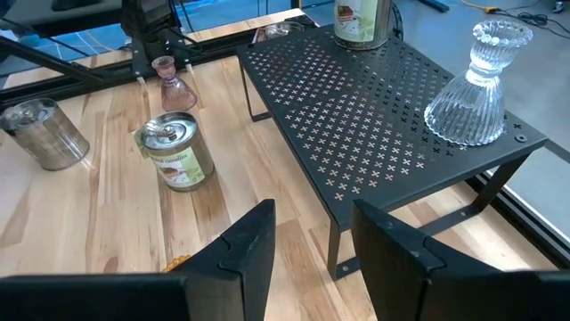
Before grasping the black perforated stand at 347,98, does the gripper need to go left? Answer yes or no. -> no
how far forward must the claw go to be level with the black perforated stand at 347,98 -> 228 mm
